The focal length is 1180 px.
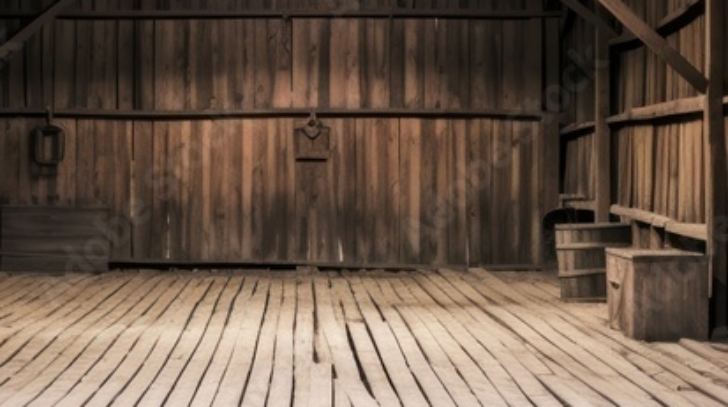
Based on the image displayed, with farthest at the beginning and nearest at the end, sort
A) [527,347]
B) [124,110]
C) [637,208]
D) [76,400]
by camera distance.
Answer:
[124,110] → [637,208] → [527,347] → [76,400]

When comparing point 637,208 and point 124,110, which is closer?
point 637,208

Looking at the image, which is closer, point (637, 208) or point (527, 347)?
point (527, 347)

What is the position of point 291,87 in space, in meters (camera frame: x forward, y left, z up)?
(15.57, 0.96, 1.54)

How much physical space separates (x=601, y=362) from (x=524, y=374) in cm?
80

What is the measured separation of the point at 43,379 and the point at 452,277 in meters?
7.66

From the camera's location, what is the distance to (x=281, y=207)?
15.6m

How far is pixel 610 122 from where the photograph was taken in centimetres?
1393

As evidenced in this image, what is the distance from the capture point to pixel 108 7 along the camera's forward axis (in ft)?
50.5

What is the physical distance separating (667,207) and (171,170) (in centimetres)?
663

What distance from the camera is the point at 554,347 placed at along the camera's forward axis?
367 inches

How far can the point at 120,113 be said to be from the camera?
1544 centimetres

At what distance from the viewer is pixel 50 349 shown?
9035mm

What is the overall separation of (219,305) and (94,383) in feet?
14.3

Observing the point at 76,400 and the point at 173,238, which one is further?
the point at 173,238

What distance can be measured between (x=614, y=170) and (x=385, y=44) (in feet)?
11.3

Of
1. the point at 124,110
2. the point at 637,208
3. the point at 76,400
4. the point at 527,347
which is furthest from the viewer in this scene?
the point at 124,110

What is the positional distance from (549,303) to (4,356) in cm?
570

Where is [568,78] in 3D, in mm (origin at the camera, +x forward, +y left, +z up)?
(15642, -2683, 1656)

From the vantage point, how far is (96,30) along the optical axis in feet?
50.8

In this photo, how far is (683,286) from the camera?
9662mm

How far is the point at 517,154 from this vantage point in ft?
51.7

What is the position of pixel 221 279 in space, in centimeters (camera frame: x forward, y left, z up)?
(1467, 177, -93)
